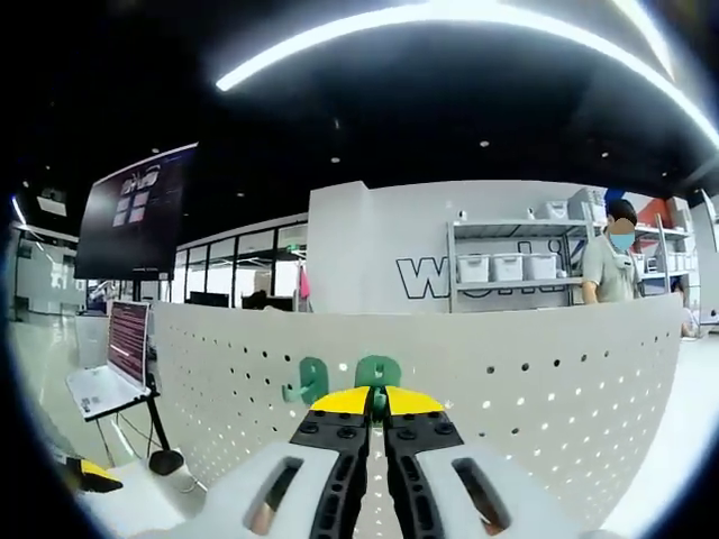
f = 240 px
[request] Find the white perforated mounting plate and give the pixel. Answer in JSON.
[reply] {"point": [540, 383]}
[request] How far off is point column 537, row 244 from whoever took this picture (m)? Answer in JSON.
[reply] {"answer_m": 2.28}
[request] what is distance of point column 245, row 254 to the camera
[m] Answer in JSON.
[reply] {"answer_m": 3.94}
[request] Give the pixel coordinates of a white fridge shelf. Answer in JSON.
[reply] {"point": null}
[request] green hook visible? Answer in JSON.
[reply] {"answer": true}
